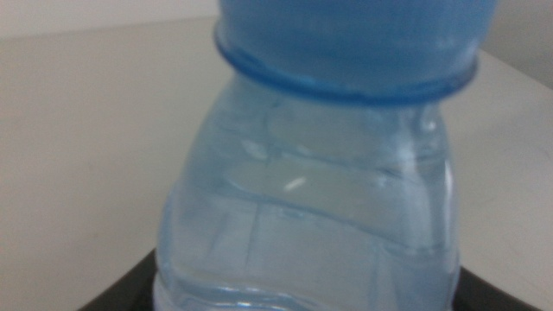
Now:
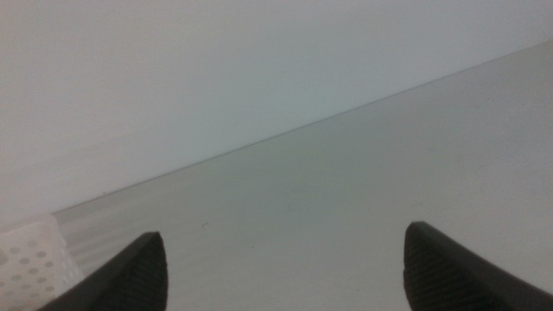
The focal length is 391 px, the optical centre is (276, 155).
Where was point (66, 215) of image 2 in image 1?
out of view
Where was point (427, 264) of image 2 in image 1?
on the gripper
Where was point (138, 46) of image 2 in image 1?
out of view
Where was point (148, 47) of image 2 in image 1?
out of view
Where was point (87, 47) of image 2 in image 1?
out of view
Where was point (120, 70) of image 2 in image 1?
out of view
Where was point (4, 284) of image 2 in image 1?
out of view
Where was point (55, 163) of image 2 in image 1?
out of view
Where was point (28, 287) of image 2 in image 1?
out of view
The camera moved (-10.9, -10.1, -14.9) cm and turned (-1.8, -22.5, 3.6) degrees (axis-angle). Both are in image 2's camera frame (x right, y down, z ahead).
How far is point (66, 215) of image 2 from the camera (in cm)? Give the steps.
Match in image 1: out of view, so can't triangulate
Depth by eye ≈ 57.3 cm
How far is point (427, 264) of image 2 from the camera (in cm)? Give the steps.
Match in image 1: it moves with the camera, so can't triangulate
Depth by eye ≈ 10.4 cm
